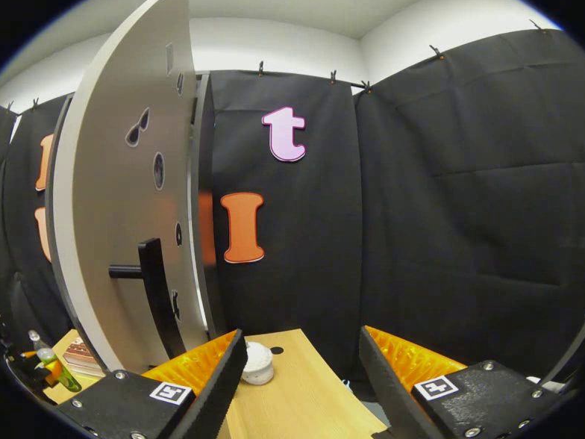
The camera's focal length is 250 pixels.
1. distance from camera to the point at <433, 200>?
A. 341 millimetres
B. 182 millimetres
A.
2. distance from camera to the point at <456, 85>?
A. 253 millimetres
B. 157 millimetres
A.
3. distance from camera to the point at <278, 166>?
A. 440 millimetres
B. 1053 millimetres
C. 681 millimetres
A.
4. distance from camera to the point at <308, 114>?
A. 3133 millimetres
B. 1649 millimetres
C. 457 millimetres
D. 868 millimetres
C.
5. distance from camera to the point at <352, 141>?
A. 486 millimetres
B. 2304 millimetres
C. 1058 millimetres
A.
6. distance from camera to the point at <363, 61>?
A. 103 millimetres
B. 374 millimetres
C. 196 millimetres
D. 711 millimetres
D.
